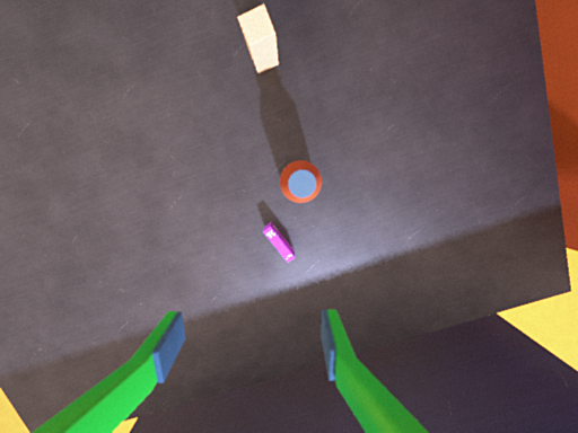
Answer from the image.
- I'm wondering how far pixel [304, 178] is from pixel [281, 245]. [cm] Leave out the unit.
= 13.6
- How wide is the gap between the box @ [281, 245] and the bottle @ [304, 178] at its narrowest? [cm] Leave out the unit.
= 5.4
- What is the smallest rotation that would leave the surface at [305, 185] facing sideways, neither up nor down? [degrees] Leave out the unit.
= 90
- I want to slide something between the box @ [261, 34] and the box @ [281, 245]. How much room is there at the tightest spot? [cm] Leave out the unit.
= 21.5
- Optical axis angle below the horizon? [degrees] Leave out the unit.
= 79
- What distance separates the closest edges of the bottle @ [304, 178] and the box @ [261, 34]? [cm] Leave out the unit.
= 13.2
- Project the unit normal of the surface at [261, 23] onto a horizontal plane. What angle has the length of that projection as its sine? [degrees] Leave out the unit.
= 0
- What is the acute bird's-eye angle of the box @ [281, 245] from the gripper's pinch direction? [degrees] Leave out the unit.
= 53
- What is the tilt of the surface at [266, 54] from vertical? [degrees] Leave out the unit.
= 0
